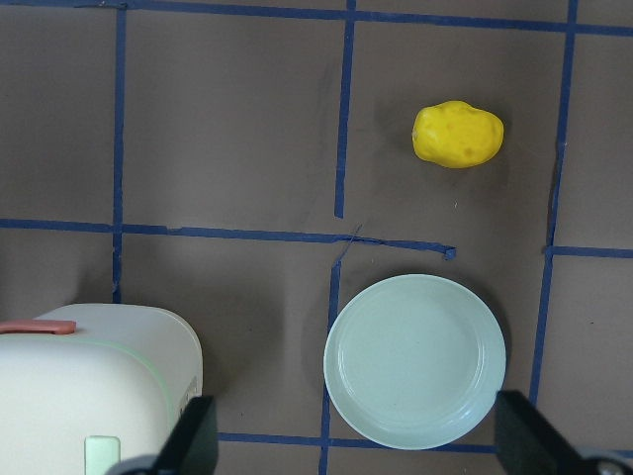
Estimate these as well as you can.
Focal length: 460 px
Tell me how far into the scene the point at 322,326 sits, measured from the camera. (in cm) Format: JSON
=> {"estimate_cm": 51.9}
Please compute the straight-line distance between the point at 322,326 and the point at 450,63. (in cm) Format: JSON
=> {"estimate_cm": 31.6}
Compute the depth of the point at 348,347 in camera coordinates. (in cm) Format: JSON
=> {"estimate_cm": 50.7}
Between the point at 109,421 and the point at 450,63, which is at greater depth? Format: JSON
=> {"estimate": "point at 450,63"}
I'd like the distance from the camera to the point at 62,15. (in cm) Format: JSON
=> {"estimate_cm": 48.5}
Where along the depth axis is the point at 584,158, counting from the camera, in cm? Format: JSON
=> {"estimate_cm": 49.7}
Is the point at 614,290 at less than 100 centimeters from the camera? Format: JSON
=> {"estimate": true}
